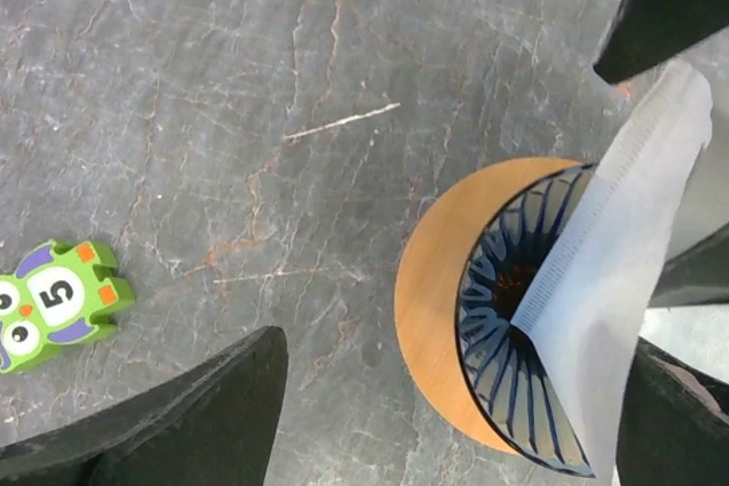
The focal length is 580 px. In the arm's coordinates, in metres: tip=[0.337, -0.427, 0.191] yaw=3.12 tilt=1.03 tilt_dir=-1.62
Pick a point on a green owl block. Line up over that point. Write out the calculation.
Green owl block: pixel (47, 305)
Going straight down, the gripper lands at: (433, 344)
Error right in the picture ≈ -0.197 m
Error up in the picture ≈ 0.022 m
Picture right, in the arm's axes = (cos(yaw), sin(yaw)) = (cos(3.12), sin(3.12)) = (-1.000, 0.022)
Picture up, in the arm's axes = (-sin(yaw), cos(yaw)) = (-0.022, -1.000)
Move = error right × picture right + error up × picture up = -0.197 × (-1.000, 0.022) + 0.022 × (-0.022, -1.000) = (0.197, -0.026) m
Goal = tip + move = (0.337, -0.427) + (0.197, -0.026) = (0.534, -0.453) m
Length of the move = √(0.197² + (-0.026)²) = 0.199 m
Lined up before the move (within 0.02 m)? 0.199 ≥ 0.02, so no
